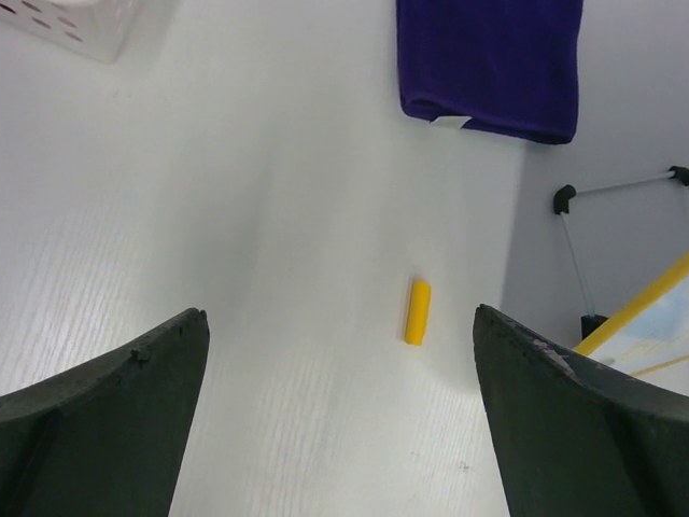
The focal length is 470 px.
Determine the distance from point (x=587, y=494) to point (x=128, y=297). Use cm. Digits only.
23.8
Give the depth of point (x=128, y=297) relative to the camera. Use cm. Digits only.
25.4
Give the depth of point (x=172, y=257) relative to the camera. Use cm. Digits only.
26.2
How far back from the lens is point (x=139, y=92) in cm? Digits only.
26.1
how far away is point (x=138, y=182) from the camera in this shot
Use cm. Digits only.
25.8
Estimate depth: point (x=660, y=490). Use cm. Digits only.
6.0
